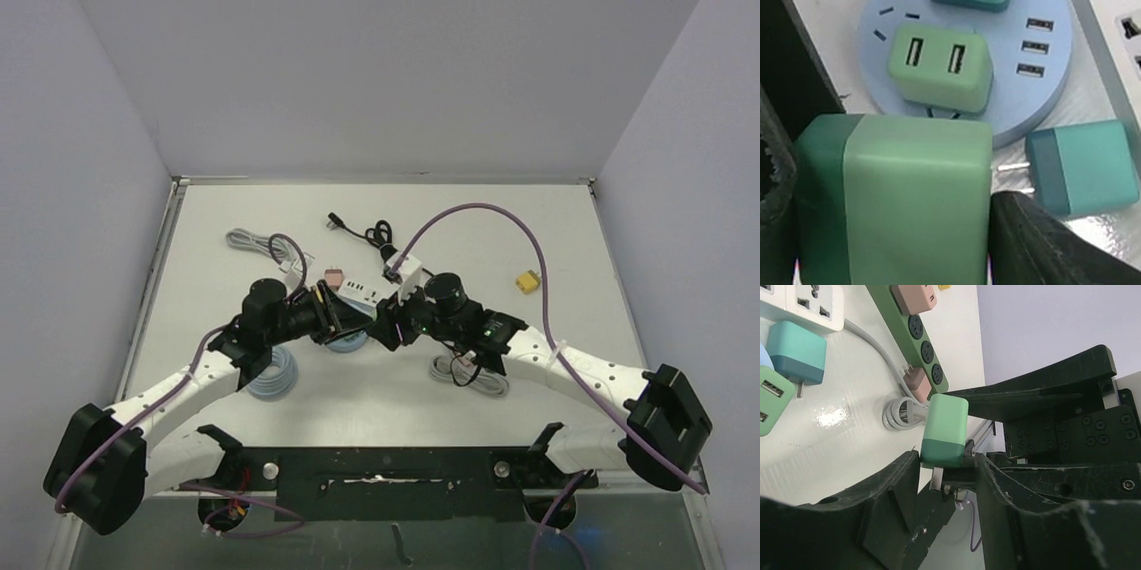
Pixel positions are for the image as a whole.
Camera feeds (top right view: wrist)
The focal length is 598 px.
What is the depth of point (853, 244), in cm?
13.3
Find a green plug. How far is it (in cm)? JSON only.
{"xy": [892, 207], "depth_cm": 12.9}
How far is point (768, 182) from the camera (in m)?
0.105
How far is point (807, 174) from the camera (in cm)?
13.0
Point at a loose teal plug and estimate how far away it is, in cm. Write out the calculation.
Position in the image: (1082, 168)
Endpoints: (1032, 178), (1132, 161)
Apparent size = sqrt((1132 - 1032)^2 + (178 - 161)^2) = 101 px
True size ≈ 4.5 cm
Depth = focal length * true size / apparent size = 598 * 4.5 / 101 = 26.6 cm
